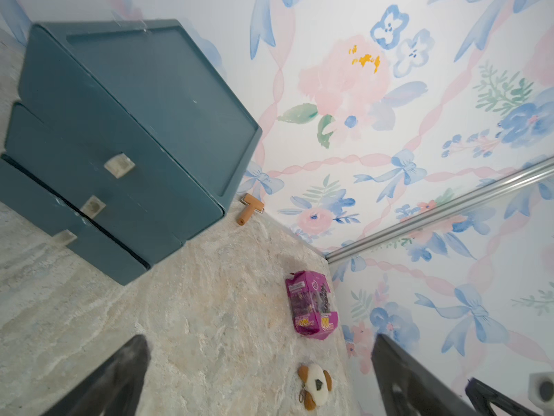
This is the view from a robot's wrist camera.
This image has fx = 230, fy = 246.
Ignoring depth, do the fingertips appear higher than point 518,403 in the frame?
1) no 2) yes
2) yes
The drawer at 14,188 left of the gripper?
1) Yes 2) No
1) Yes
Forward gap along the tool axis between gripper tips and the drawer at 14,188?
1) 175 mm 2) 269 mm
1) 175 mm
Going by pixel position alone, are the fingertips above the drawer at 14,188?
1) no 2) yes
1) no
